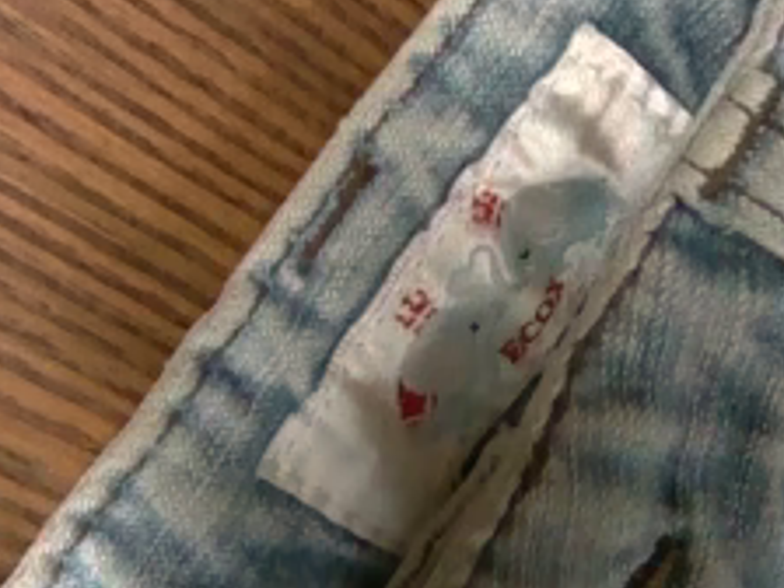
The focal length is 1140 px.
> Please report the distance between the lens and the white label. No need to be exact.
12cm.
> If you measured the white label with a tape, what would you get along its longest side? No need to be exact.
5cm.
